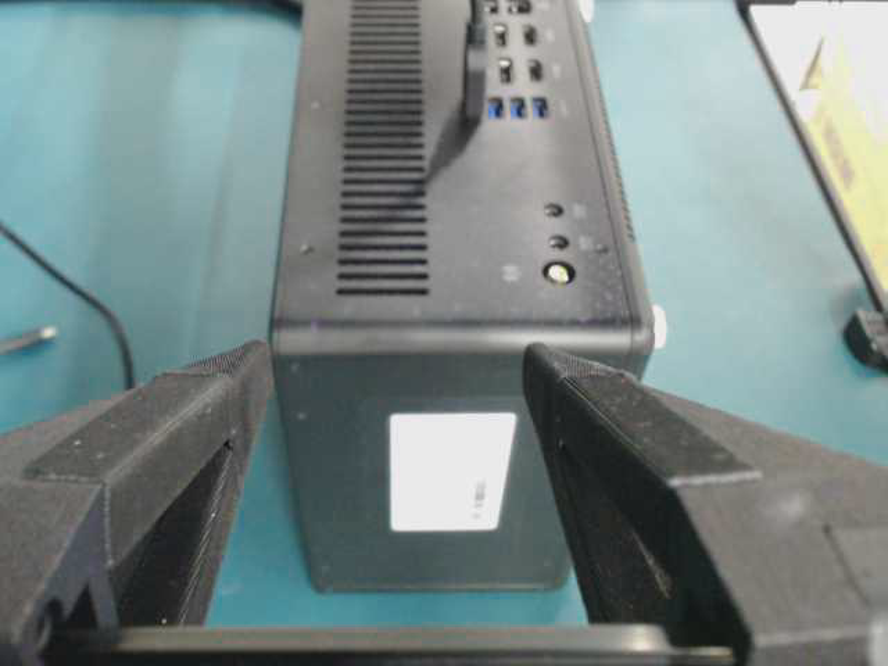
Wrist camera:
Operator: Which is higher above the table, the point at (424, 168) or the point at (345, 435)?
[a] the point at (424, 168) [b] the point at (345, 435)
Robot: a
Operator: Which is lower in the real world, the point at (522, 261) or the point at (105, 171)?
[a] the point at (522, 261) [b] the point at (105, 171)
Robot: b
